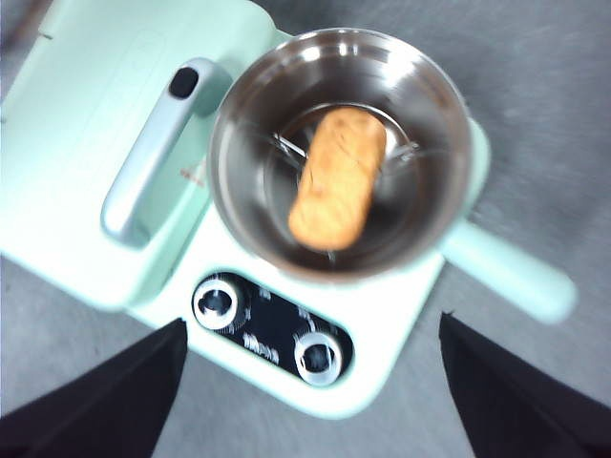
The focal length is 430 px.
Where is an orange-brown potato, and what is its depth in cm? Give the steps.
Position in the image: (339, 177)
Edge pixels: (318, 249), (360, 110)
Span in the image = sqrt((360 - 318)**2 + (249 - 110)**2) = 145 px
Actual span ~ 8.8 cm
Distance = focal length * actual span / span in the image = 430 * 8.8 / 145 = 26.1 cm
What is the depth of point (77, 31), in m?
0.332
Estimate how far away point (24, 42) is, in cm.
41.7
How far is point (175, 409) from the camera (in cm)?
38.4
